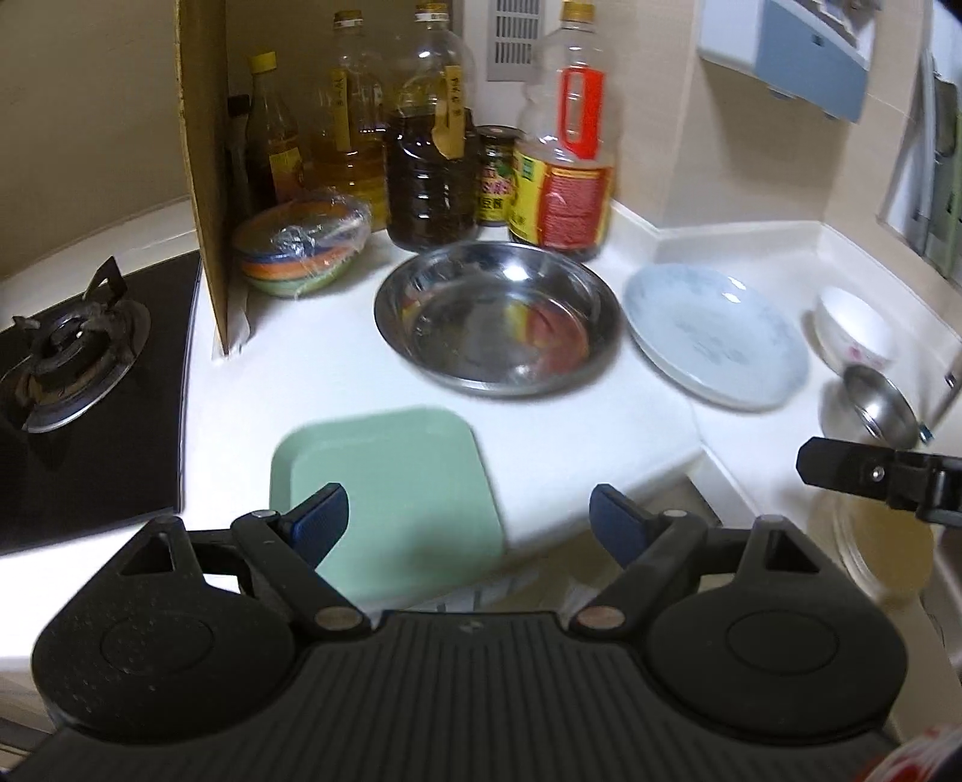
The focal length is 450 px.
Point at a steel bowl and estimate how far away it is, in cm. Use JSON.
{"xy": [496, 319], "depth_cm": 40.7}
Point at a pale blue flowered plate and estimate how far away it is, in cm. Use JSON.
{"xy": [706, 329], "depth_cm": 40.6}
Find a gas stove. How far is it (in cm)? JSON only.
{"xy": [91, 384], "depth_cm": 33.0}
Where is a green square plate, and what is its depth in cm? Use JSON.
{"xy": [422, 533], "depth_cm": 25.9}
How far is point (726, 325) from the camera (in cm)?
41.3
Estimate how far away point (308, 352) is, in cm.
38.3
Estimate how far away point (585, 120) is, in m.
0.375
